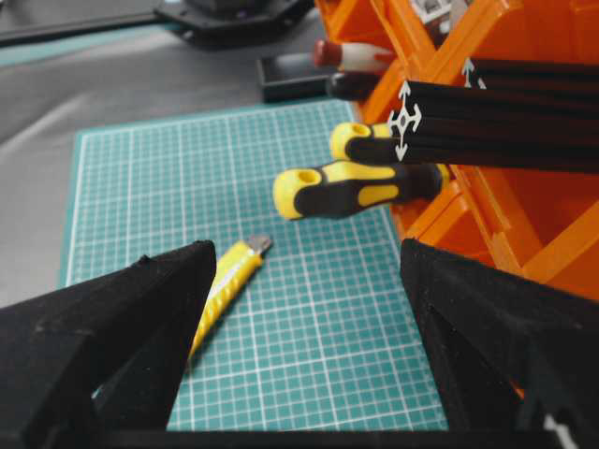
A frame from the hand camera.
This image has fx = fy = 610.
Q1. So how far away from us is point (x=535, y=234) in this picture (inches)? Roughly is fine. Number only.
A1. 8

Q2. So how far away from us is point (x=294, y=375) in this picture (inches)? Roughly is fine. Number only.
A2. 17

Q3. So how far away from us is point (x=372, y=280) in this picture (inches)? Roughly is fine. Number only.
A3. 19

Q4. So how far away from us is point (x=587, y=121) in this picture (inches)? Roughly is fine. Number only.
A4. 9

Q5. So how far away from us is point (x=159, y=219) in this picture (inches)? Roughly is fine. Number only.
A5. 21

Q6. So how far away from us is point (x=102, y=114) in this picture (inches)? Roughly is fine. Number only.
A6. 24

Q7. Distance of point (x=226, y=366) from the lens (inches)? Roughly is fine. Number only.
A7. 17

